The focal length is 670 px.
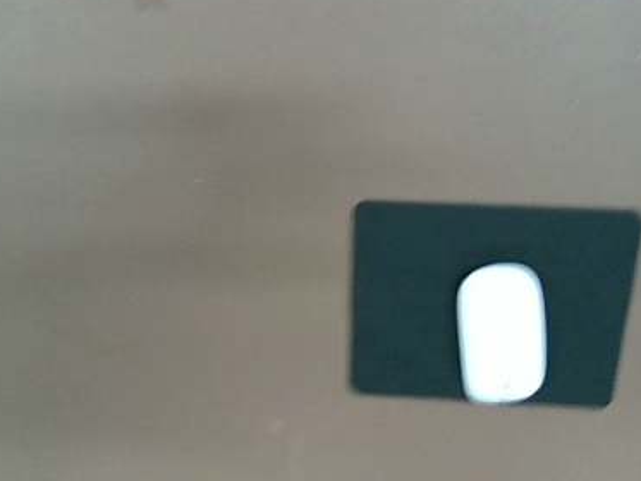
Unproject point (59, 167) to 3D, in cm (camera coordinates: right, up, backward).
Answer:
(-19.9, 5.6, -50.5)

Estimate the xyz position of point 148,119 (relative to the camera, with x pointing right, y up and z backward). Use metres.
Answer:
(-0.126, 0.088, -0.486)

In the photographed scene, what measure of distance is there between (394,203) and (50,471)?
1.323 ft

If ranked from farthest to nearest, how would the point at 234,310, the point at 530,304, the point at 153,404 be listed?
1. the point at 153,404
2. the point at 234,310
3. the point at 530,304

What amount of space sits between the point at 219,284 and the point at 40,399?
20.4 centimetres

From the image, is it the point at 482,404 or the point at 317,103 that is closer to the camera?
the point at 317,103

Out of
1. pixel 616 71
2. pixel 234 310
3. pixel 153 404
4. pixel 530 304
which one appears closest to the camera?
pixel 616 71

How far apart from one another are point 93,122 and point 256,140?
123mm

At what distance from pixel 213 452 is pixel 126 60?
13.16 inches

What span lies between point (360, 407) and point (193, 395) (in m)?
0.141

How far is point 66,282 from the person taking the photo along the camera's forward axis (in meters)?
0.537

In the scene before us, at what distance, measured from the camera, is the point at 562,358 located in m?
0.520

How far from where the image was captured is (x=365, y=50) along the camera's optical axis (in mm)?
457

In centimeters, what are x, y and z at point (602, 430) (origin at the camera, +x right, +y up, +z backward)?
(22.8, -15.4, -53.7)

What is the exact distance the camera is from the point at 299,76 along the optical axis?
46.7cm

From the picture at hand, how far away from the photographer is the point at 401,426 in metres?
0.553

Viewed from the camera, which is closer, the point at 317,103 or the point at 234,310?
the point at 317,103

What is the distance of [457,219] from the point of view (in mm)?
491

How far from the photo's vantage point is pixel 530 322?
49.6 centimetres

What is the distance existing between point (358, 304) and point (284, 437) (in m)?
0.141

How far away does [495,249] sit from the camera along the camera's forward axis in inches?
19.52

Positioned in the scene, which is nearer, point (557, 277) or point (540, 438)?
point (557, 277)

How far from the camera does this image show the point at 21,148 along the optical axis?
0.502 metres
